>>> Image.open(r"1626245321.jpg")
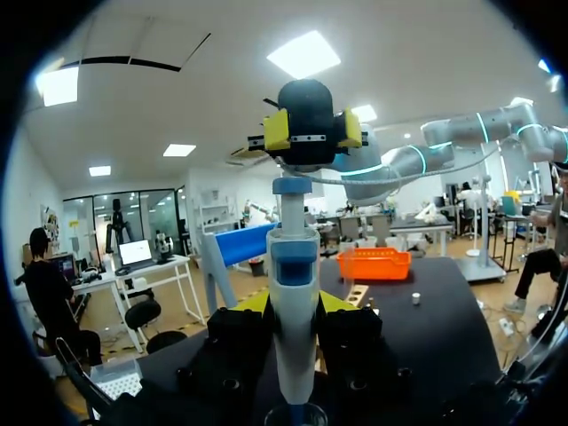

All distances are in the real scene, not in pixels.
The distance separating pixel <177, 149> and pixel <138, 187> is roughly 2.52 metres.
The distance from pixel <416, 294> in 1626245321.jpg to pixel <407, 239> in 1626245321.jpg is 3.07 metres.
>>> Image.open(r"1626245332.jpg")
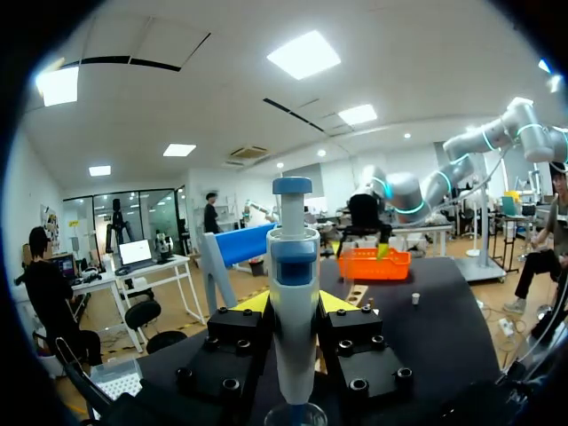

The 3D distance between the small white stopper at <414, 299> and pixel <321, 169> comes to 5.86 metres.
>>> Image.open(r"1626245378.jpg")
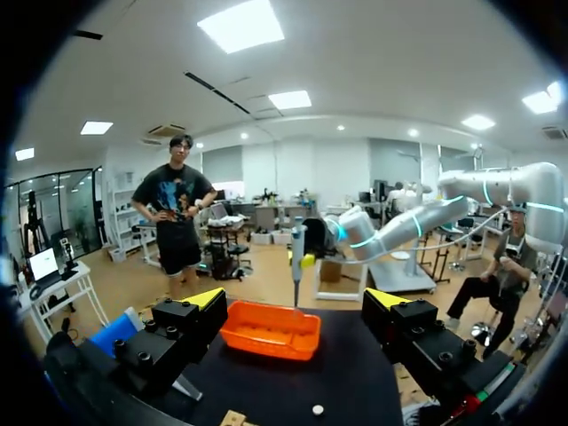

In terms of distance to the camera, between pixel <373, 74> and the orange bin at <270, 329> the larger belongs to pixel <373, 74>.
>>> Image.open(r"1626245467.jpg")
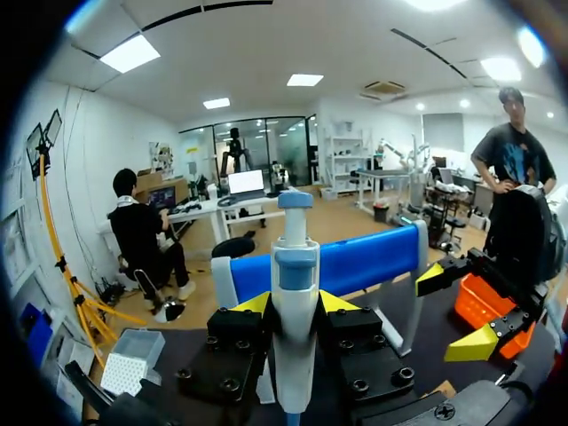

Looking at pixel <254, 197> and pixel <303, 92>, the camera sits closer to pixel <254, 197>.
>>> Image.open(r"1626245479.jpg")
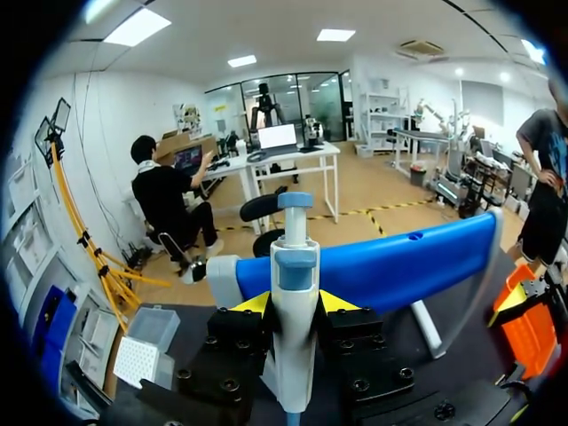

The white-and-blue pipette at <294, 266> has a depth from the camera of 0.08 metres.
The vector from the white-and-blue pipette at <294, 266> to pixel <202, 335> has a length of 0.38 metres.
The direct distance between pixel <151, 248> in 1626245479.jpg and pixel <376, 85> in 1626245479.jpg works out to 5.23 metres.
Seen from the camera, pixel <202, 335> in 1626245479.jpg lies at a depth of 0.32 metres.
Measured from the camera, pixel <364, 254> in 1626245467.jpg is 0.22 metres away.
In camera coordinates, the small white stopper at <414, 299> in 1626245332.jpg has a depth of 0.41 metres.
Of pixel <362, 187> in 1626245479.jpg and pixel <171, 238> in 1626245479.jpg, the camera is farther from pixel <362, 187> in 1626245479.jpg.
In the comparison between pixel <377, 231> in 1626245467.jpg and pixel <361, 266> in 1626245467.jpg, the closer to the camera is pixel <361, 266> in 1626245467.jpg.
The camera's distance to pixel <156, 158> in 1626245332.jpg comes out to 3.16 metres.
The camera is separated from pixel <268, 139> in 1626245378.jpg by 4.93 metres.
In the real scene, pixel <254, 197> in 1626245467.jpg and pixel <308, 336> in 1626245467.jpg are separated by 1.72 metres, point to point.
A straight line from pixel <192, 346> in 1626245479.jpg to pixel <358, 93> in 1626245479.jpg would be 4.87 metres long.
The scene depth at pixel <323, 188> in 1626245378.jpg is 5.11 metres.
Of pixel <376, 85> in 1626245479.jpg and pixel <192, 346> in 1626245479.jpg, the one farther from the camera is pixel <376, 85> in 1626245479.jpg.
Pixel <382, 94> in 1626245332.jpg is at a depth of 2.12 metres.
